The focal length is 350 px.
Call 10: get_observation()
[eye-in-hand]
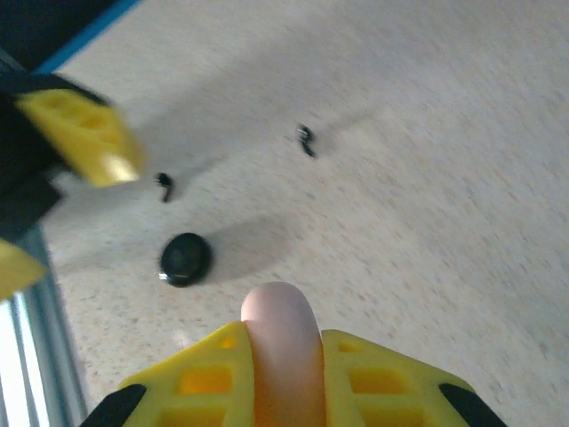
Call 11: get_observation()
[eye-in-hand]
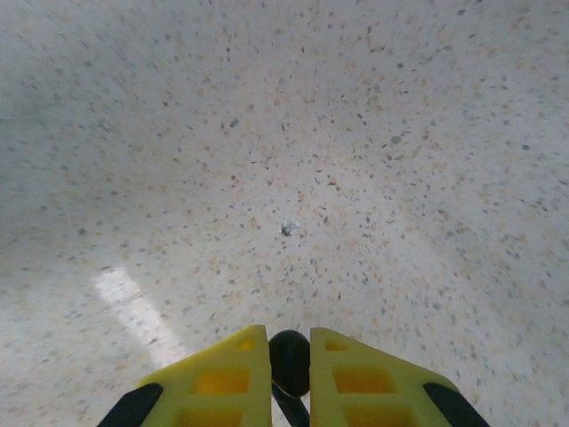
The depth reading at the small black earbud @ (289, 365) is 0.084 metres.
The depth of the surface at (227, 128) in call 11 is 0.189 metres.
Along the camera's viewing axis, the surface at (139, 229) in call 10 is 0.357 metres out.
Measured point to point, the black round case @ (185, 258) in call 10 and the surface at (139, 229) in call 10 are 0.090 metres apart.
